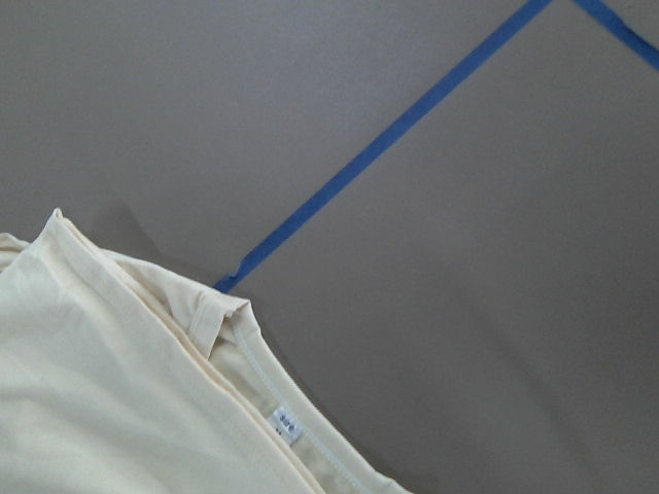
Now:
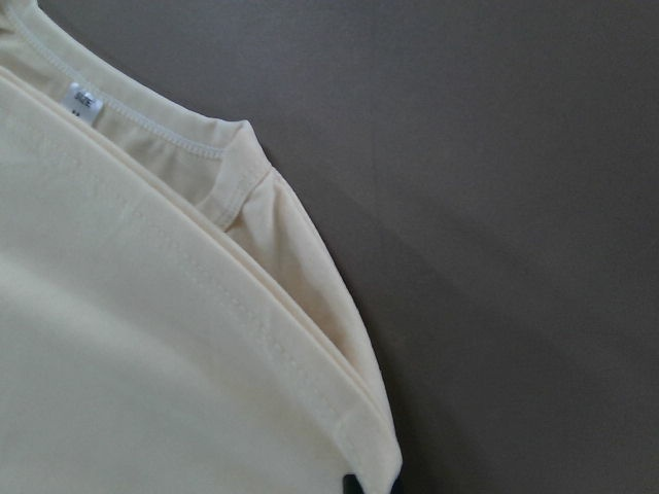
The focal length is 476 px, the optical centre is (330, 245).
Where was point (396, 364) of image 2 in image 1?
out of view
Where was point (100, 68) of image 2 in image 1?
[304, 405]
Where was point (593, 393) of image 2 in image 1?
out of view
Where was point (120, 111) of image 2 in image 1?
[316, 446]
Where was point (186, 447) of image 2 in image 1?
out of view
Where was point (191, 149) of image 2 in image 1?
[366, 493]
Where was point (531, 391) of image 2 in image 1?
out of view
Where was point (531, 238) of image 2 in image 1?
out of view
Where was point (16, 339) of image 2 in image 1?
out of view
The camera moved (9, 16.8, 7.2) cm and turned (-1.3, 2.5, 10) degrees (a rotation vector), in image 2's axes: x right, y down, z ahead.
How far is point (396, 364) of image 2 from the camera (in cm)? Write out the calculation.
In image 1: out of view, so can't triangulate
Depth by eye ~ 18.3 cm
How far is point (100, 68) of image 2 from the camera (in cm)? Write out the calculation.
In image 1: (304, 405)
Lens distortion: small
Corrected for the turn = (304, 405) rotated by (1.3, -2.5, -10) degrees = (311, 397)
Disparity in y = 397 - 68 = 329 px
Pixels from centre = 397 - 245 = 152 px
Depth = (focal length * move down - pixels from centre * move ahead) / disparity = (476 * 16.8 - 152 * 7.2) / 329 = (7996.8 - 1094.4) / 329 = 6902.4 / 329 = 21.0 cm
